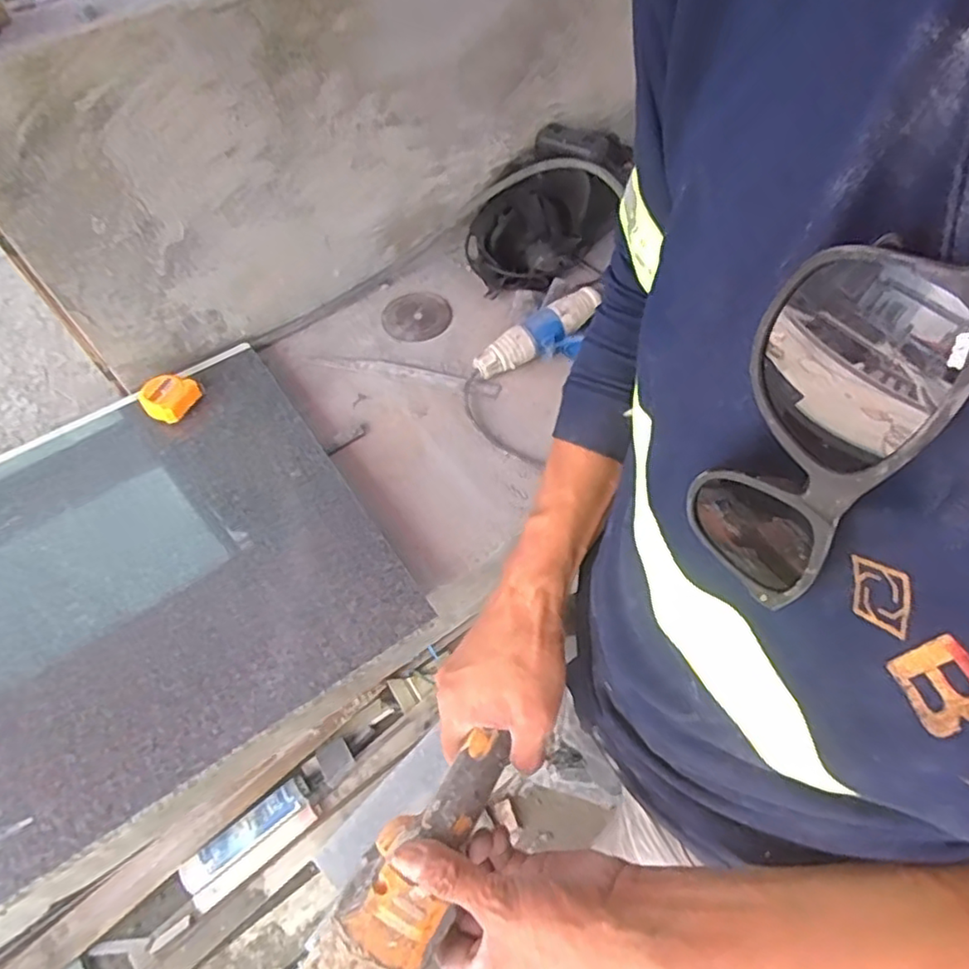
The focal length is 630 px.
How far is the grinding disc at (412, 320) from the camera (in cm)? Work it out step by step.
Edges: (381, 316), (453, 316)
Real size: about 10.6 cm
Apparent size = 453 - 381 = 72 px
Distance = focal length * real size / apparent size = 630 * 10.6 / 72 = 92.8 cm
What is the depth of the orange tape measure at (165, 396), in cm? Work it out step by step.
Edges: (189, 377), (151, 418)
Real size: about 7.1 cm
Apparent size = sqrt((189 - 151)^2 + (418 - 377)^2) = 56 px
Distance = focal length * real size / apparent size = 630 * 7.1 / 56 = 79.9 cm
